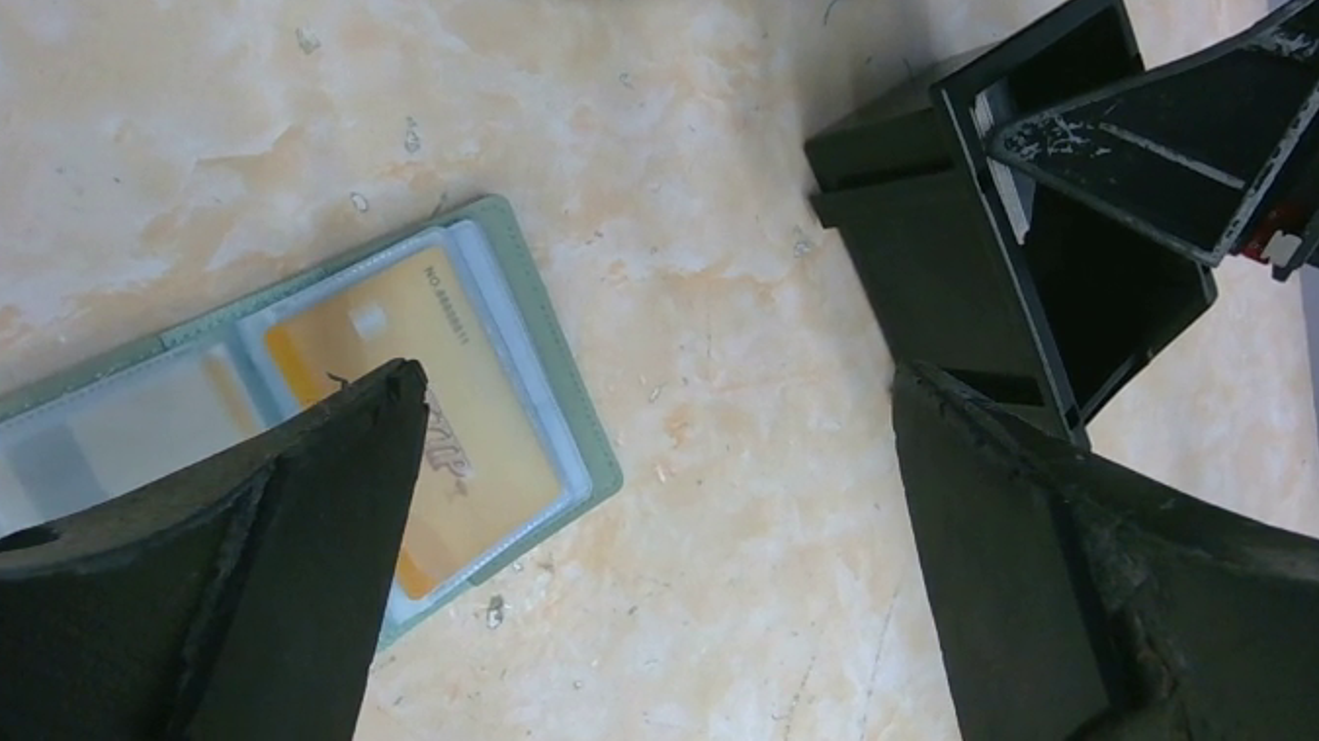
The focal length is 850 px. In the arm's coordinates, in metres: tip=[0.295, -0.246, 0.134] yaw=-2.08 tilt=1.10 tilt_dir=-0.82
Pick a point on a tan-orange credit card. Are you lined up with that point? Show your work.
Tan-orange credit card: pixel (403, 315)
Where the gripper would land if lowered vertically: (458, 384)
Offset right in the image ≈ -0.017 m
Offset up in the image ≈ 0.019 m
Image right, in the arm's axes = (cos(yaw), sin(yaw)) = (cos(-2.08), sin(-2.08)) = (-0.487, -0.873)
Image up, in the arm's axes = (-sin(yaw), cos(yaw)) = (0.873, -0.487)
Move = offset right × image right + offset up × image up = -0.017 × (-0.487, -0.873) + 0.019 × (0.873, -0.487) = (0.025, 0.006) m
Target = tip + move = (0.295, -0.246) + (0.025, 0.006) = (0.320, -0.240) m
Length of the move = √(0.025² + 0.006²) = 0.026 m
Lined up (within 0.02 m)? 0.026 ≥ 0.02, so no
